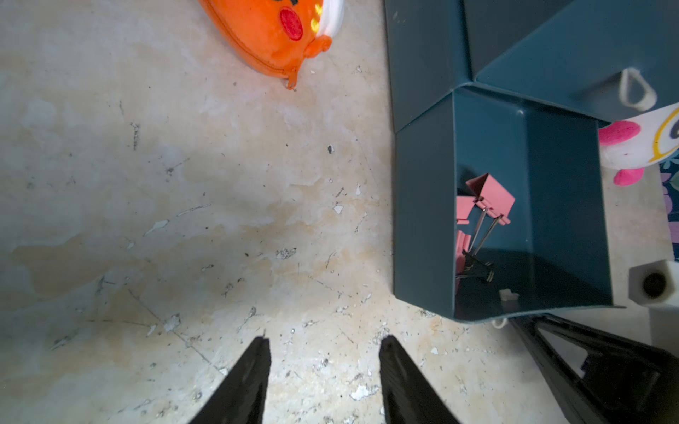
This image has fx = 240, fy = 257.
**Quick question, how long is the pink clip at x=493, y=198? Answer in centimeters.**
approximately 4.8 centimeters

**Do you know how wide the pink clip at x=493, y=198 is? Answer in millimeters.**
approximately 28 millimeters

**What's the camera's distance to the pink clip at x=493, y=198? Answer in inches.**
approximately 8.5 inches

